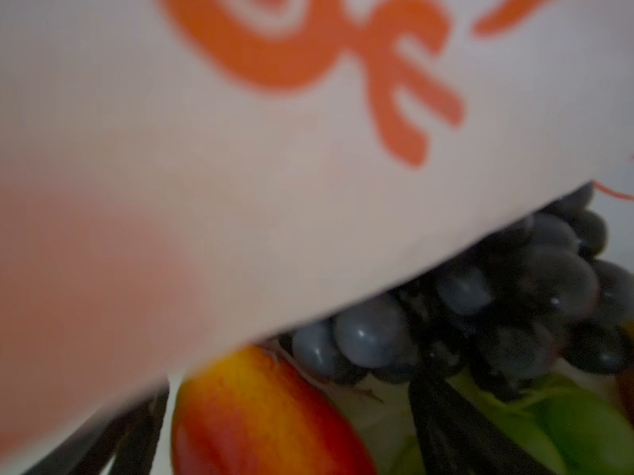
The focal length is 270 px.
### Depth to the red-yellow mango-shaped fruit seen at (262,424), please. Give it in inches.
2.9

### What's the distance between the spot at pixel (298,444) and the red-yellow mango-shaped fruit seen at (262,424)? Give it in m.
0.011

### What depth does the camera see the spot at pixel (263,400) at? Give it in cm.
7.7

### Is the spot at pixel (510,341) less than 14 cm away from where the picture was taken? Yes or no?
Yes.

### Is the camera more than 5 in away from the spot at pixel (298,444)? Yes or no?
No.

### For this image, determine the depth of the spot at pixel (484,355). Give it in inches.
3.4

